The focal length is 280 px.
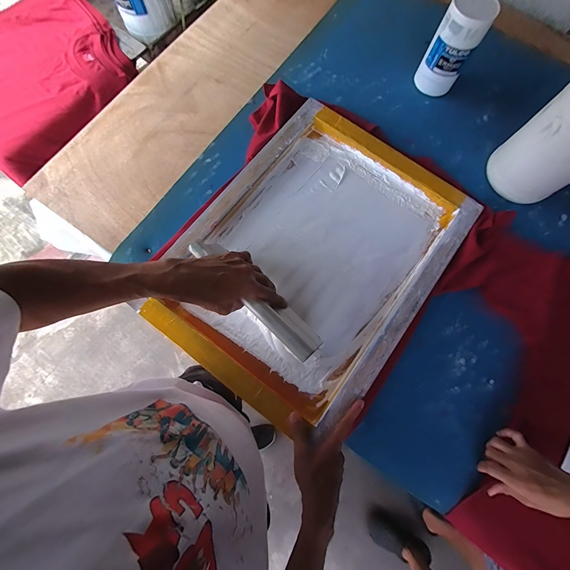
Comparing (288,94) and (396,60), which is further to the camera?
(396,60)

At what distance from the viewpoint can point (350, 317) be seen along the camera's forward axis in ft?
1.832

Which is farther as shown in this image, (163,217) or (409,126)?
(409,126)

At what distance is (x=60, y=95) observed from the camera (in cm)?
71.6

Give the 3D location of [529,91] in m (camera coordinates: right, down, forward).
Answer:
(0.662, -0.524, 0.758)

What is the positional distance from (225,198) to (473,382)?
2.039 feet

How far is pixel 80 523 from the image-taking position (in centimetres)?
18.2

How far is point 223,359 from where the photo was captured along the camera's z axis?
508mm

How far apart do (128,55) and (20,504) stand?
104.7 centimetres

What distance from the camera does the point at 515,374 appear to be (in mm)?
558

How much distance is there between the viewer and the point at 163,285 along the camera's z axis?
14.17 inches

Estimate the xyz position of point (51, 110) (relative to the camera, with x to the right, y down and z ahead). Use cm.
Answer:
(-59.3, -44.5, 71.2)

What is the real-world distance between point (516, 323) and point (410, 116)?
54.7cm

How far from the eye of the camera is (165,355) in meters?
1.399

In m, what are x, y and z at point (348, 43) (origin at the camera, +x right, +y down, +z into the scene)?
(0.171, -0.652, 0.756)

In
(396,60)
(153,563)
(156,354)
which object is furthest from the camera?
(156,354)

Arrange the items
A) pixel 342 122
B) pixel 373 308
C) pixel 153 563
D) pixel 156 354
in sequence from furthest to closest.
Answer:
pixel 156 354 > pixel 342 122 > pixel 373 308 > pixel 153 563

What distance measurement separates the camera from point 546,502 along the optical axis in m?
0.436

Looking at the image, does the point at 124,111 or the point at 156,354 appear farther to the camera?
the point at 156,354

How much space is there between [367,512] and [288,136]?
155.0cm

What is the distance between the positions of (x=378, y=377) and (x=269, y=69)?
79.3 cm

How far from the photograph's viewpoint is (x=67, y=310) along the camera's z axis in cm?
34.3

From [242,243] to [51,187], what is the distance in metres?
0.454
